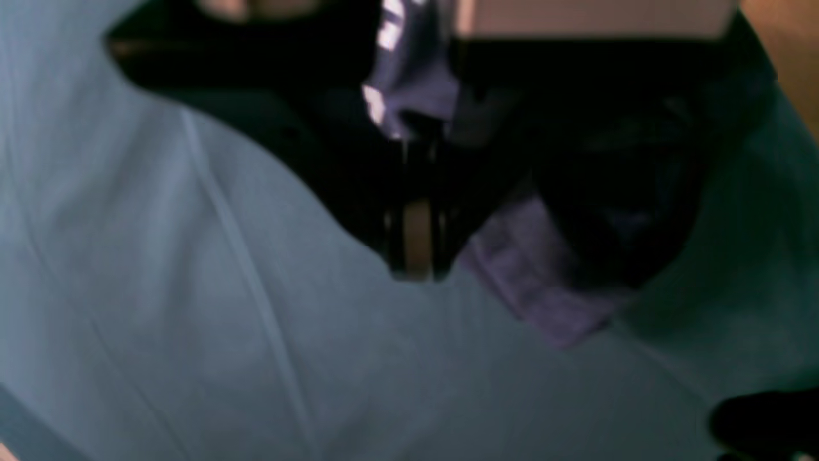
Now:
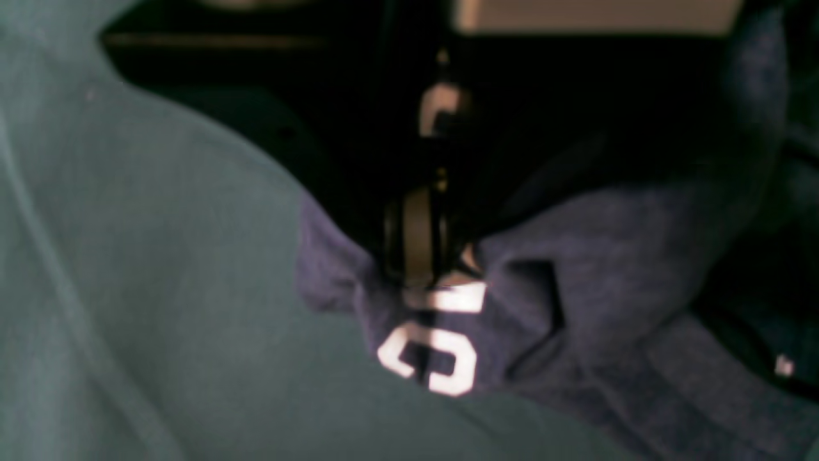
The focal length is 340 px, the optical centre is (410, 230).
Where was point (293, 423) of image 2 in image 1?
[294, 233]
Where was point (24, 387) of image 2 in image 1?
[151, 178]
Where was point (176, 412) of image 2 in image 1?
[233, 210]
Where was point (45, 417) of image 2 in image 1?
[160, 197]
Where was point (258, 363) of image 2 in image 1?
[278, 195]
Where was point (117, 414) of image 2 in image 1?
[202, 203]
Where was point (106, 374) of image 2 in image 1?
[198, 180]
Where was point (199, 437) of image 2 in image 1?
[243, 227]
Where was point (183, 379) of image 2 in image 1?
[238, 192]
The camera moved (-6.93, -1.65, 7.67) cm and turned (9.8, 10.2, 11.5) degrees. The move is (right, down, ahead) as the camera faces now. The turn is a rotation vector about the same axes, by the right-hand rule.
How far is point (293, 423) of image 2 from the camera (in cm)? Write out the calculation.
Match in image 1: (294, 233)
Lens distortion: small
Without the rotation = (294, 233) rotated by (-9.8, -10.2, -11.5) degrees = (227, 327)
Shift in y = 327 - 423 = -96 px
Pixels from centre = 327 - 230 = 97 px
Depth = (focal length * move down - pixels from centre * move ahead) / shift = (340 * (-1.65) - 97 * 7.67) / (-96) = (-561 - 743.99) / (-96) = -1304.99 / (-96) = 13.6 cm
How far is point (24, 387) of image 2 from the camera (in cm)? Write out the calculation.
Match in image 1: (151, 178)
Lens distortion: too large to triangulate
Depth ~ 12.0 cm
